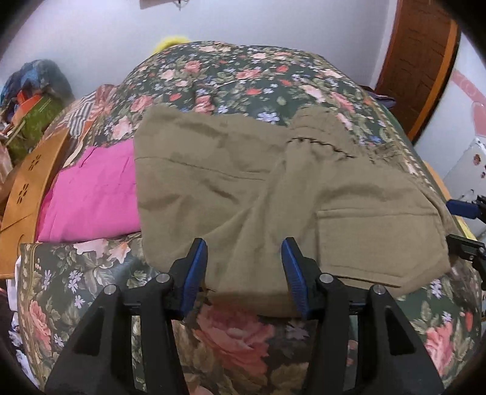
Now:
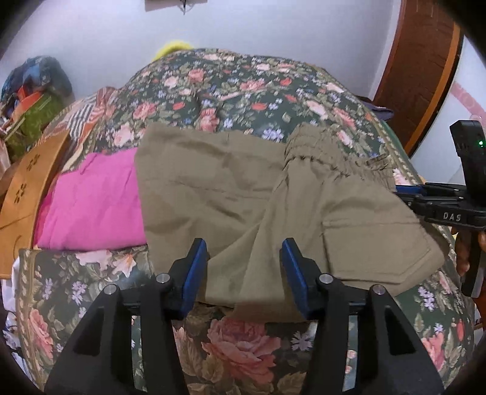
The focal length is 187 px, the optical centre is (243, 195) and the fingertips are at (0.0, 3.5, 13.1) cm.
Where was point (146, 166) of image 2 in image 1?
[144, 146]
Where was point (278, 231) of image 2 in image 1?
[273, 214]
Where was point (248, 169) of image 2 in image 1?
[245, 150]
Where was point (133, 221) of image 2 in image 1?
[128, 209]
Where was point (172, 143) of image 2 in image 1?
[170, 124]
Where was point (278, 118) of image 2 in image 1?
[273, 102]
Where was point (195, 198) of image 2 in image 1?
[191, 177]
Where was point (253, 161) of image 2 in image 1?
[251, 142]
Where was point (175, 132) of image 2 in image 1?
[173, 114]
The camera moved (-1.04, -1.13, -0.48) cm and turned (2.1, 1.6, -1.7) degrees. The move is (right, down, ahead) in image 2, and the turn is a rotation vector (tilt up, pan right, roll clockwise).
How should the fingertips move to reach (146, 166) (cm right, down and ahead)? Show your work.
In image 1: (144, 146)
Lens distortion: too large to triangulate
Depth ≈ 15.4 cm
Right of the camera ≈ -8.9 cm
Down from the camera ≈ -2.7 cm
From the fingertips = (right, down, depth) − fingertips = (-8.9, -2.7, 15.4) − (0.0, 3.5, 13.1) = (-8.9, -6.2, 2.3) cm
Would the fingertips close on that exact spot? no
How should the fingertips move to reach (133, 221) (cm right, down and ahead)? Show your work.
In image 1: (128, 209)
Lens distortion: too large to triangulate
Depth ≈ 17.4 cm
Right of the camera ≈ -11.9 cm
Down from the camera ≈ 2.8 cm
From the fingertips = (right, down, depth) − fingertips = (-11.9, 2.8, 17.4) − (0.0, 3.5, 13.1) = (-11.9, -0.7, 4.3) cm
Would the fingertips close on that exact spot? no
